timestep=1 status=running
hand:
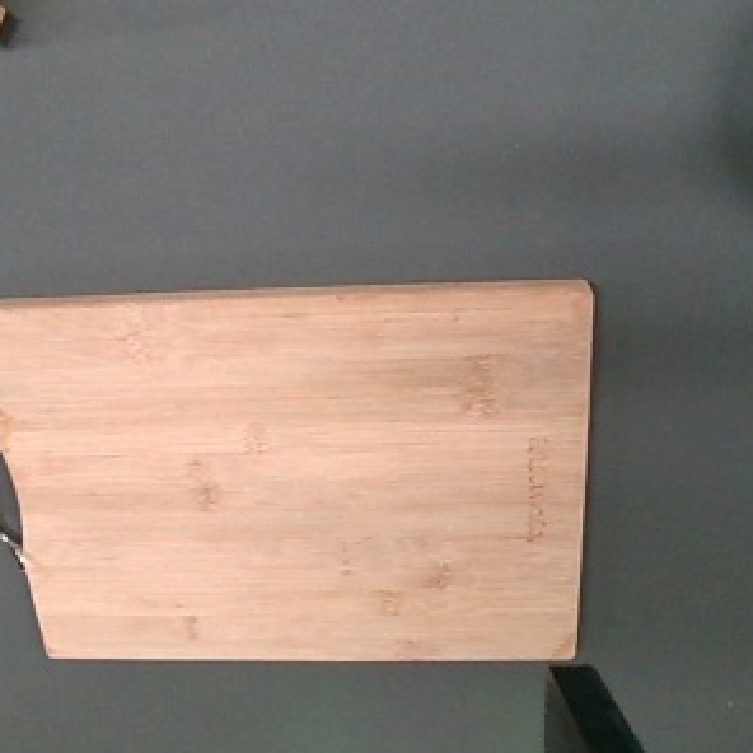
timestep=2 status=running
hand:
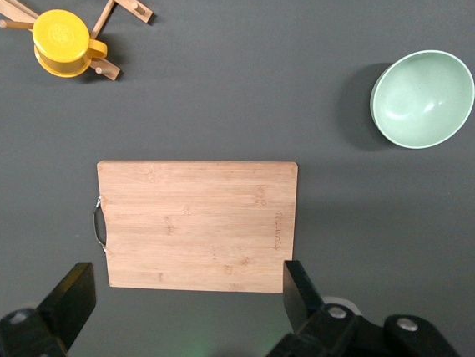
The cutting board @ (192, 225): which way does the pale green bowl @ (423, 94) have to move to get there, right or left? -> Left
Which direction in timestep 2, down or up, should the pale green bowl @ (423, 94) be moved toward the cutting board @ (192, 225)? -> Down
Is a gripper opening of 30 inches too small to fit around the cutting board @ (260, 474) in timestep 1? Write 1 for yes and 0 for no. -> 0
